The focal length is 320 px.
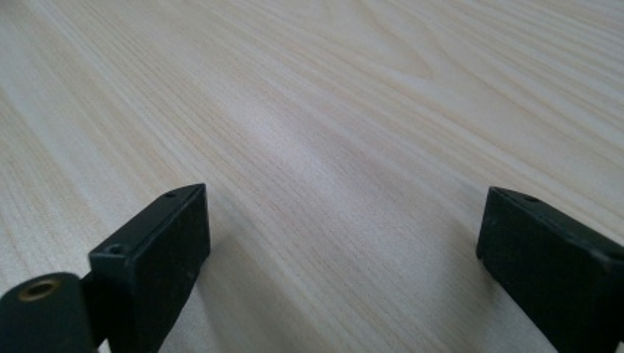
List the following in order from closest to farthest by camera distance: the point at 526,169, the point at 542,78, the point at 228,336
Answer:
the point at 228,336, the point at 526,169, the point at 542,78

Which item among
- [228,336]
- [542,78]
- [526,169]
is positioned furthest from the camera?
[542,78]

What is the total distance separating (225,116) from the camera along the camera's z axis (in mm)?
126

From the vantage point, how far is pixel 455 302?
0.305ft

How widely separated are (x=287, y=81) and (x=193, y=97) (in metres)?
0.039

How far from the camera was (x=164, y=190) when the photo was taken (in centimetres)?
11.0

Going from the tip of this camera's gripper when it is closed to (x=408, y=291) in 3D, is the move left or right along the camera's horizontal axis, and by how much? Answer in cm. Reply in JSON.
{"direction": "right", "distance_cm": 2.0}

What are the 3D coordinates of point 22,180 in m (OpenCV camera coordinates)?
(-0.102, 0.001, 0.112)

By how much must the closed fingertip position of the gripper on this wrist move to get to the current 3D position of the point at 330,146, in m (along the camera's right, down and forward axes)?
(-0.002, -0.018, 0.007)

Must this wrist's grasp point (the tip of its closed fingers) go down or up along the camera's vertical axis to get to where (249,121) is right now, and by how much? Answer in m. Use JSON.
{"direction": "up", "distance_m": 0.028}

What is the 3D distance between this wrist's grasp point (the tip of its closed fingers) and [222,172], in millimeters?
41

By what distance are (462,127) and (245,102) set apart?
0.284 ft

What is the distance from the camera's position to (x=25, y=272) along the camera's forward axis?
0.318 ft

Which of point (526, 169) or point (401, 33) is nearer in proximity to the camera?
point (526, 169)

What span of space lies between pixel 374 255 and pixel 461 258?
27mm

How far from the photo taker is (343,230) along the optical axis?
0.340 ft

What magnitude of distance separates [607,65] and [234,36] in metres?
0.167

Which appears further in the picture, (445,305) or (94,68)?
(94,68)

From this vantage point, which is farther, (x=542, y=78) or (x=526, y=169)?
(x=542, y=78)

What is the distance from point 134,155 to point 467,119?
127mm

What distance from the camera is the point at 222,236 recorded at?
0.336 feet

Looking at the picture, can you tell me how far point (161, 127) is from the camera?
0.405 ft

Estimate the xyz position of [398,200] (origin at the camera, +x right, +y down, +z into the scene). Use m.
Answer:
(0.029, 0.008, 0.109)

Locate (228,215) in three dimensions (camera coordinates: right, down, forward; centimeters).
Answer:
(-2.7, 1.3, 10.6)

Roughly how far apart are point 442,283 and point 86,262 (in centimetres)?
10.9

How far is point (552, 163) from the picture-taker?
0.116m

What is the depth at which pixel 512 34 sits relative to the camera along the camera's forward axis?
150mm
